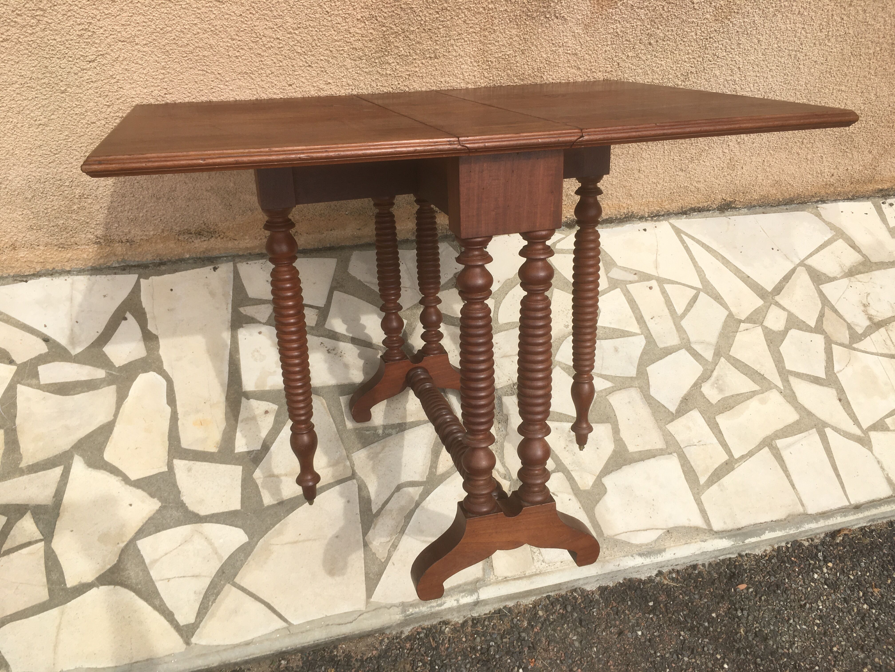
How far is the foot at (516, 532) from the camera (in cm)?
122.0
